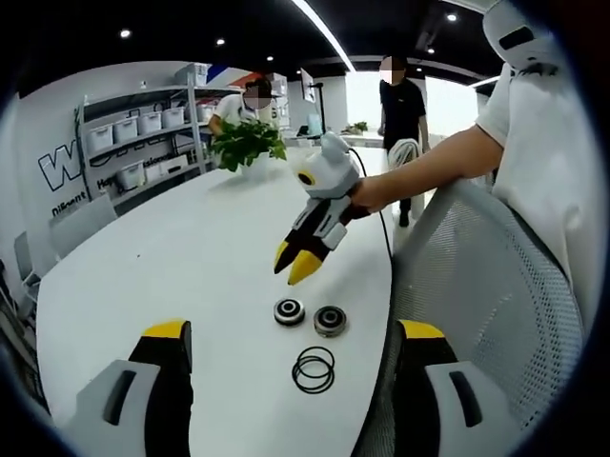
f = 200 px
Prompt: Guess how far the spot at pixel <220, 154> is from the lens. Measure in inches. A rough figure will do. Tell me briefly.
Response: Depth: 33 in.

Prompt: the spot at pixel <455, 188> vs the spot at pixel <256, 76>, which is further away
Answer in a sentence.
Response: That would be the spot at pixel <256, 76>.

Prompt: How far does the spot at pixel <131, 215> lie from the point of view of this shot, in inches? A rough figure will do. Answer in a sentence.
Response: I'd say 29 in.

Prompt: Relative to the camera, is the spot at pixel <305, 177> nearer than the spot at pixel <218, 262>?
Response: Yes

